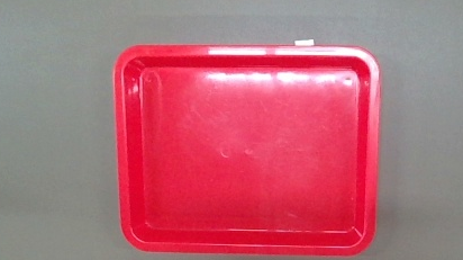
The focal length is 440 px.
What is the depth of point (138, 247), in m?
0.577
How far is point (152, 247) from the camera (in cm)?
57.7
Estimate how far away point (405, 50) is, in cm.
55.2
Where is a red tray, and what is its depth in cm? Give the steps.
Location: (247, 144)
Edges: (119, 149), (377, 151)
Apparent size = √((377 - 119)² + (151 - 149)²) = 258 px
True size ≈ 32.7 cm
Depth = focal length × true size / apparent size = 440 × 32.7 / 258 = 55.8 cm
